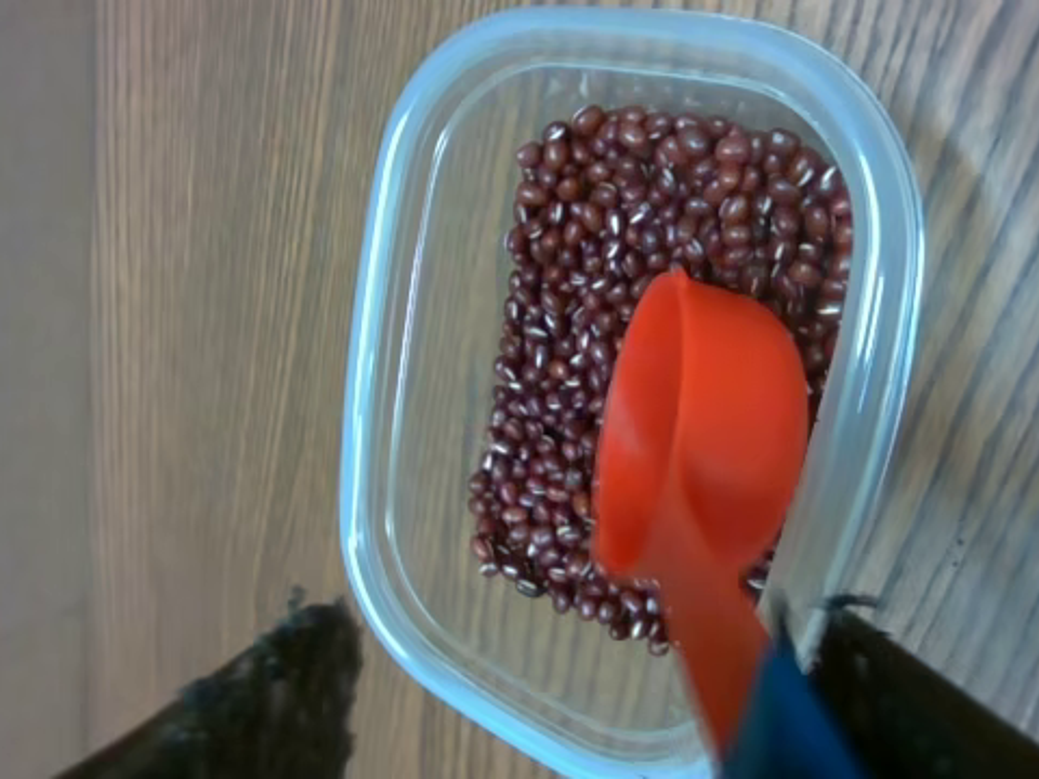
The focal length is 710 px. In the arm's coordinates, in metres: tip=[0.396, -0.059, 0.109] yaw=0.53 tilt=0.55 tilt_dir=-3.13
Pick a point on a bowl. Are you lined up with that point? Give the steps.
Bowl: at (568, 691)
Spot straight below the gripper: (793, 450)
Error right in the picture: about -0.037 m
Error up in the picture: about -0.051 m
Picture right, in the arm's axes = (cos(yaw), sin(yaw)) = (cos(0.53), sin(0.53)) = (0.863, 0.506)
Picture up, in the arm's axes = (-sin(yaw), cos(yaw)) = (-0.506, 0.863)
Move = error right * picture right + error up * picture up = -0.037 * (0.863, 0.506) + (-0.051) * (-0.506, 0.863) = (-0.006, -0.063) m
New position = tip + move = (0.396, -0.059) + (-0.006, -0.063) = (0.390, -0.122) m
Length of the move = sqrt((-0.006)^2 + (-0.063)^2) = 0.063 m
Lined up (within 0.02 m)? 0.063 >= 0.02, so no
